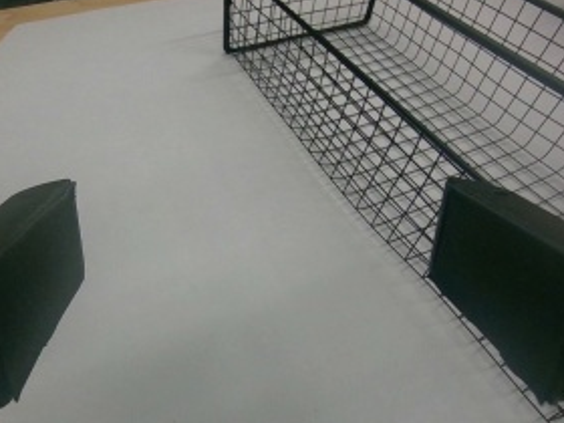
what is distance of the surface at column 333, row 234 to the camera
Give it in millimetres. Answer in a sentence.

Measured from the camera, the surface at column 333, row 234 is 256 millimetres away.

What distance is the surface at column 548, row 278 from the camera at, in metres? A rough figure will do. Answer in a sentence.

The z-distance from the camera to the surface at column 548, row 278 is 0.08 metres.

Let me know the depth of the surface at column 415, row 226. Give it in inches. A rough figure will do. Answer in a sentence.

The surface at column 415, row 226 is at a depth of 10 inches.

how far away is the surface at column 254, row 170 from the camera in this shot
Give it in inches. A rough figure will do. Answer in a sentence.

The depth of the surface at column 254, row 170 is 11 inches.

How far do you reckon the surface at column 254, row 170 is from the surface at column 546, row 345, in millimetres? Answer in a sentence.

The 3D distance between the surface at column 254, row 170 and the surface at column 546, row 345 comes to 220 millimetres.

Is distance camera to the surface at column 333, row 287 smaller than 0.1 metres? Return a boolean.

false

